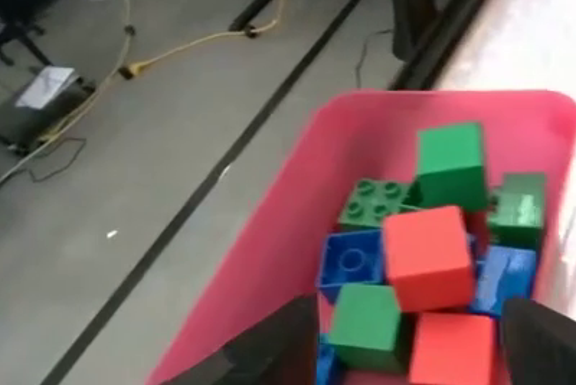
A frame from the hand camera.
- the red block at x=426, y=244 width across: 0.031 metres
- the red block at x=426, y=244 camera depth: 0.180 metres
